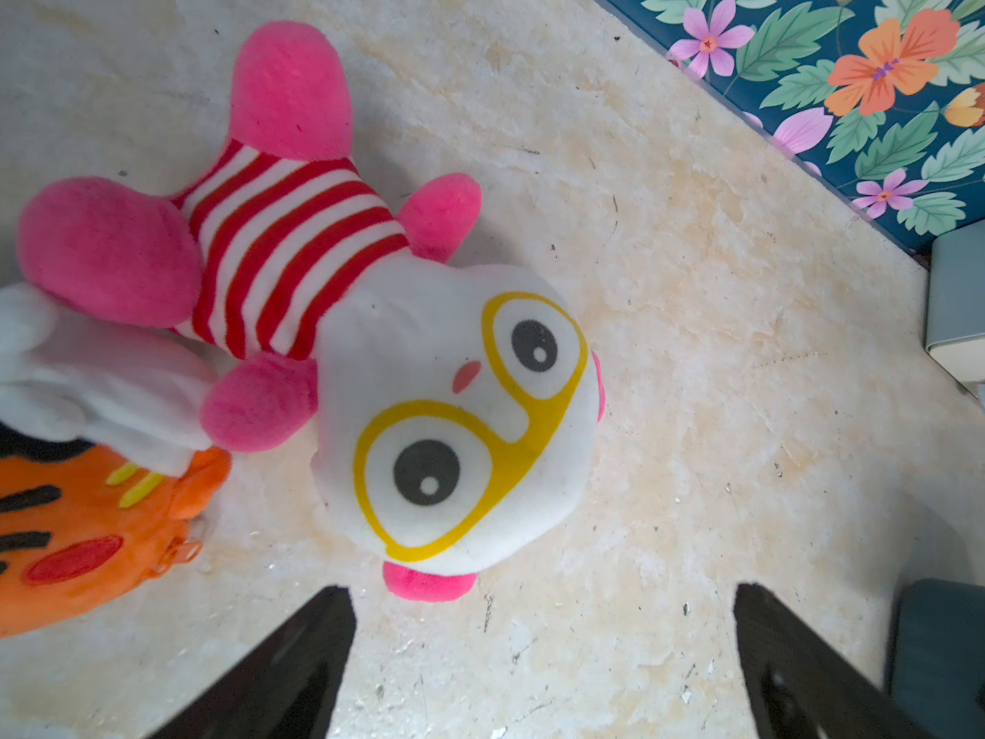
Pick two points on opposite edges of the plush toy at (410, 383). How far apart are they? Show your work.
Actual size ~ 17.2 cm
Opposite edges: (198, 178), (555, 523)
Size in pixels = sqrt((555 - 198)**2 + (523 - 178)**2) = 496 px
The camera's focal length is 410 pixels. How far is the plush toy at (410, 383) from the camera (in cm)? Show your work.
Depth = focal length * actual size / size in pixels = 410 * 17.2 / 496 = 14.2 cm
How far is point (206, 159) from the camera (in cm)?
18.9
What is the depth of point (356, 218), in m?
0.152
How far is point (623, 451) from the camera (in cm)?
25.8
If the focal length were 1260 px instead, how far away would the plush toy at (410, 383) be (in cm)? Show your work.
Depth = focal length * actual size / size in pixels = 1260 * 17.2 / 496 = 43.7 cm
